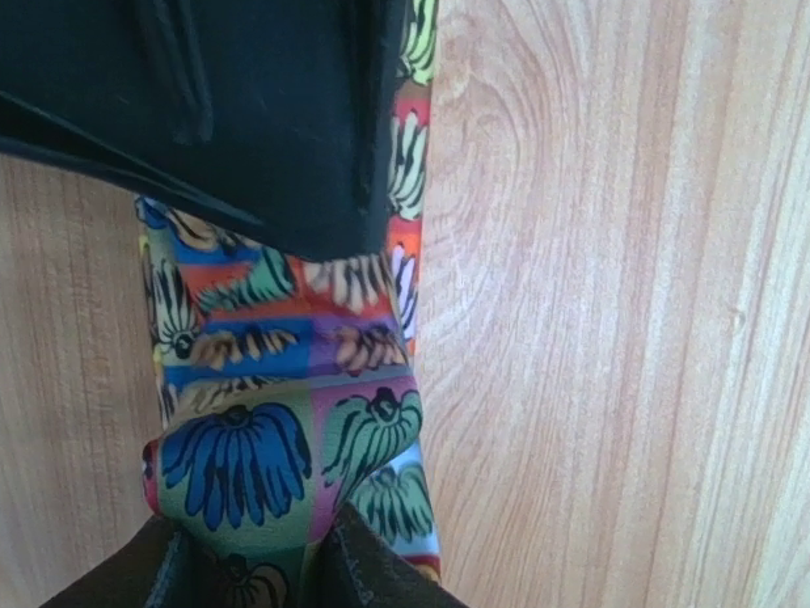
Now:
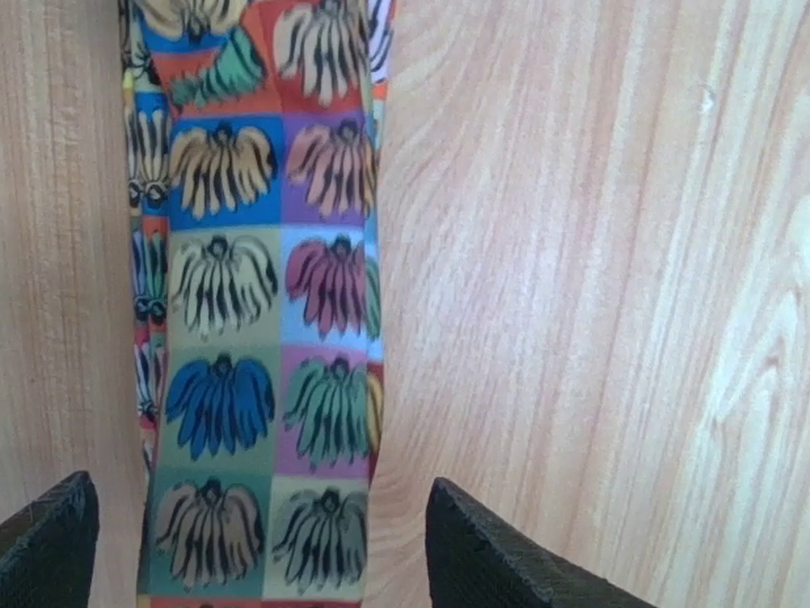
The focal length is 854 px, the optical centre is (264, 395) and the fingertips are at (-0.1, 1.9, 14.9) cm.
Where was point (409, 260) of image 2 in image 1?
[445, 493]
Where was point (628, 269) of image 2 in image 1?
[666, 484]
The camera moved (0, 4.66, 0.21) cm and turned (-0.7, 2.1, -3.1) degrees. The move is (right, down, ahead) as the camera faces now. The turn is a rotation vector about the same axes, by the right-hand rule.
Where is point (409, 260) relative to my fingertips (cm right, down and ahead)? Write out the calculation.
Same point in image 1: (445, 493)
Lens distortion: small
With the camera's turn undone = (445, 493) rotated by (0.7, -2.1, 3.1) degrees = (407, 491)
Parallax in y = 491 - 260 = 231 px
Pixels from centre = 491 - 395 = 96 px
Depth = (focal length * move down - pixels from centre * move ahead) / parallax = (854 * 4.66 - 96 * 0.21) / 231 = (3979.64 - 20.16) / 231 = 3959.48 / 231 = 17.1 cm
Right of the camera = (x - centre x) * depth / focal length = (409 - 264) * 17.1 / 854 = 2.9 cm
Down from the camera = (y - centre y) * depth / focal length = (260 - 395) * 17.1 / 854 = -2.7 cm
Offset = (right, down, depth) - fingertips = (2.9, -2.7, 17.1) - (-0.1, 1.9, 14.9) = (3.0, -4.6, 2.2) cm
Between the fingers? no
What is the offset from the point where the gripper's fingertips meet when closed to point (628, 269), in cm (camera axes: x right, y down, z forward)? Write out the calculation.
Same point in image 1: (666, 484)
Lens distortion: small
With the camera's turn undone = (666, 484) rotated by (0.7, -2.1, 3.1) degrees = (623, 492)
Parallax in y = 492 - 269 = 223 px
Pixels from centre = 492 - 395 = 97 px
Depth = (focal length * move down - pixels from centre * move ahead) / parallax = (854 * 4.66 - 97 * 0.21) / 223 = (3979.64 - 20.37) / 223 = 3959.27 / 223 = 17.8 cm
Right of the camera = (x - centre x) * depth / focal length = (628 - 264) * 17.8 / 854 = 7.6 cm
Down from the camera = (y - centre y) * depth / focal length = (269 - 395) * 17.8 / 854 = -2.6 cm
Offset = (right, down, depth) - fingertips = (7.6, -2.6, 17.8) - (-0.1, 1.9, 14.9) = (7.7, -4.5, 2.9) cm
Between the fingers? no
